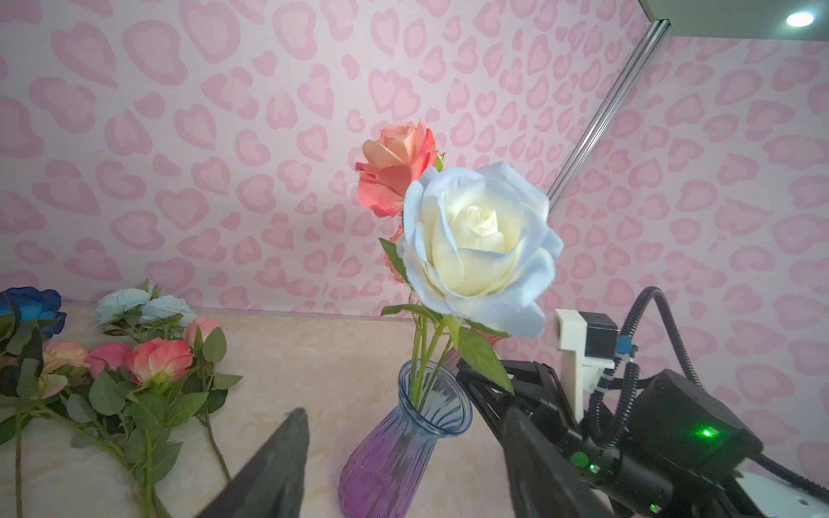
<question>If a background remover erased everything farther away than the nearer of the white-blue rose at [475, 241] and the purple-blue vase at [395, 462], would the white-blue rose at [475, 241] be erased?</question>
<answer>No</answer>
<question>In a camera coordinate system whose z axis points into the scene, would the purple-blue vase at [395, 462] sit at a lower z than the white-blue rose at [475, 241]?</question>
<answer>No</answer>
